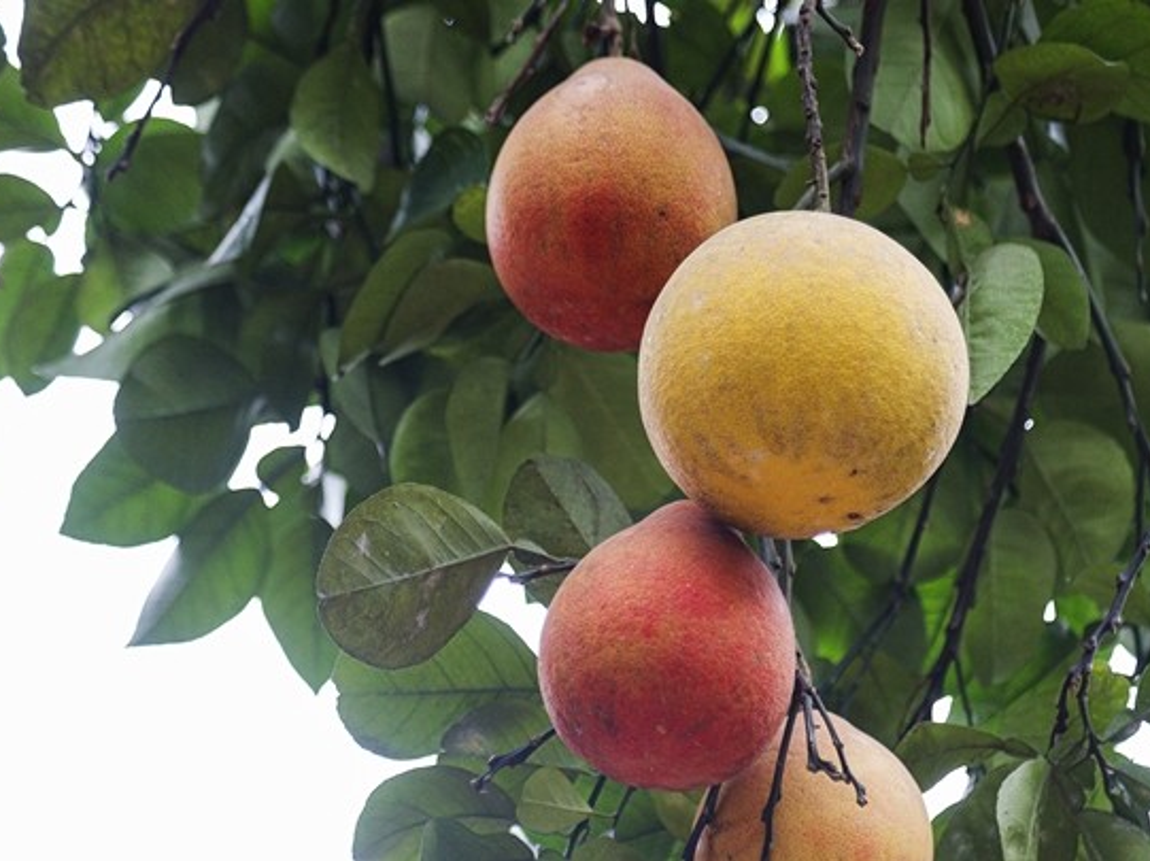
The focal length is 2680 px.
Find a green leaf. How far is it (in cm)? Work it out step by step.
Location: (434, 689)
Opposite edges: (343, 723), (532, 653)
Size in the image = sqrt((532 - 343)**2 + (723 - 653)**2) = 202 px
True size ~ 10.7 cm
Distance = focal length * true size / size in the image = 2680 * 10.7 / 202 = 142.0 cm
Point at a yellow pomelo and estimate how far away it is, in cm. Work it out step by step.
Location: (800, 373)
Opposite edges: (643, 402), (966, 347)
Size in the image = sqrt((966 - 643)**2 + (402 - 347)**2) = 328 px
True size ~ 13.3 cm
Distance = focal length * true size / size in the image = 2680 * 13.3 / 328 = 108.7 cm
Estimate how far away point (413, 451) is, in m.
1.634
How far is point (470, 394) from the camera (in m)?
1.605
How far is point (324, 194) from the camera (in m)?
1.785
